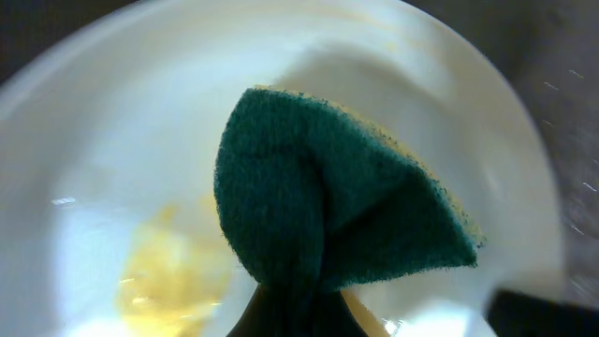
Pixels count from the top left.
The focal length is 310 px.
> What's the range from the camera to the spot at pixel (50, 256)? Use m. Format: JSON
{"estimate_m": 0.086}
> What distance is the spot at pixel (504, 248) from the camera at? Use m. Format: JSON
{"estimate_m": 0.138}
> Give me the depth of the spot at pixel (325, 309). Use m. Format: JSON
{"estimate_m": 0.067}
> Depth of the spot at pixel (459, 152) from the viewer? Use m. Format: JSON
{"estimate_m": 0.126}
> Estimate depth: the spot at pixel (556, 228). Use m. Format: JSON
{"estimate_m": 0.148}
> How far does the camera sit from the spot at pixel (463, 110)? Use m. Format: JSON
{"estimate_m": 0.126}
